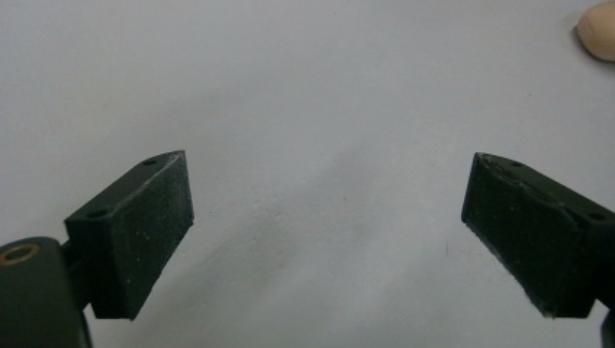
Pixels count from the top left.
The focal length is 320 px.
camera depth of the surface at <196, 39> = 18.8 centimetres
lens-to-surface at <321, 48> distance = 20.0 centimetres
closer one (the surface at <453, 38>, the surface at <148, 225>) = the surface at <148, 225>
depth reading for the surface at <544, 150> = 19.2 centimetres
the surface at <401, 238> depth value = 15.3 centimetres
